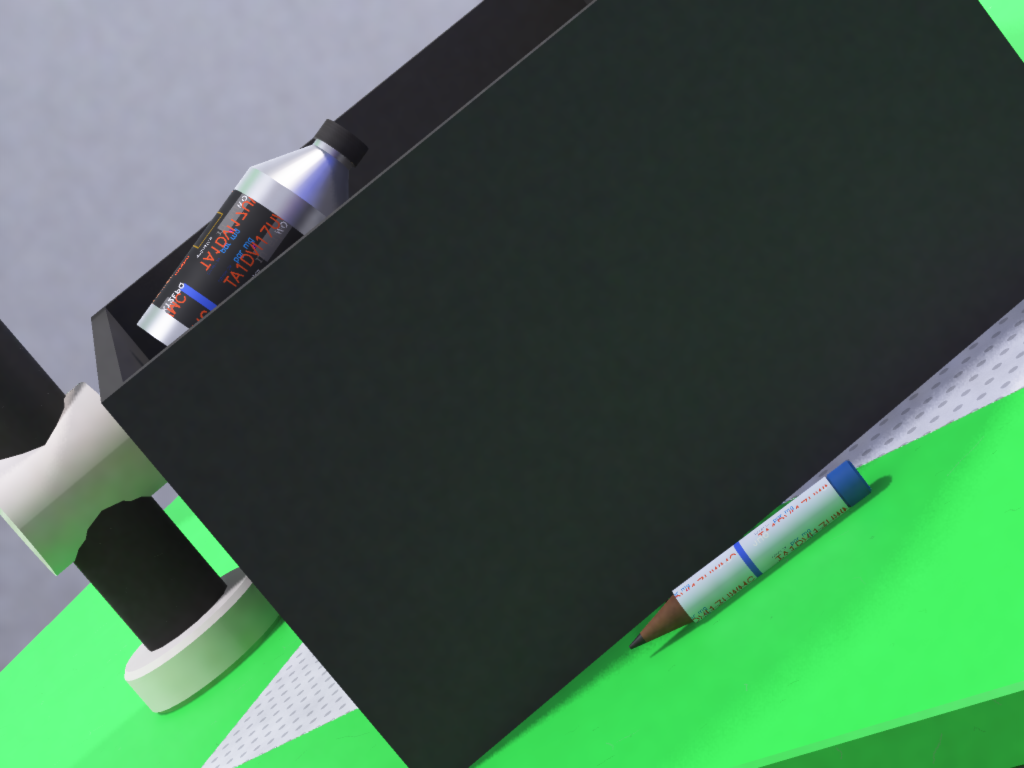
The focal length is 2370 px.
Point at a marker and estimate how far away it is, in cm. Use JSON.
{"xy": [758, 551], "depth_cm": 96.4}
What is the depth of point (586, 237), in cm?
100.5
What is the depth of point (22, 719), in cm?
183.7
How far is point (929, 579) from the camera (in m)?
0.848
